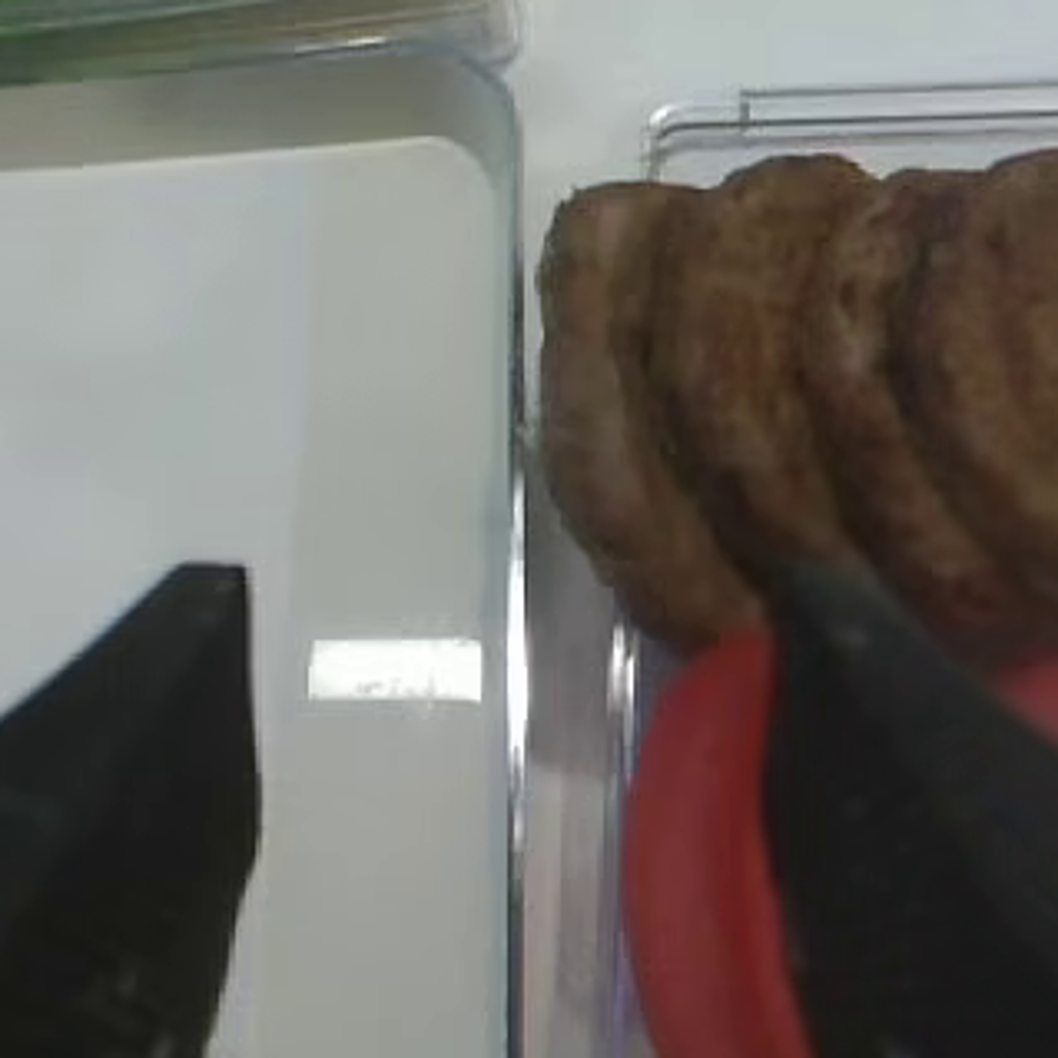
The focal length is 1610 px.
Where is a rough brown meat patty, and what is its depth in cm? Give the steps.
Position in the image: (628, 509)
Endpoints: (597, 186), (667, 642)
Size in the image = sqrt((667 - 597)^2 + (642 - 186)^2) = 461 px
Actual size: about 7.9 cm
Distance from the camera = focal length * actual size / size in the image = 1610 * 7.9 / 461 = 27.6 cm
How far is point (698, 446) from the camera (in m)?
0.271
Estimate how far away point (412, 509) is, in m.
0.347
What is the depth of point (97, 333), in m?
0.378
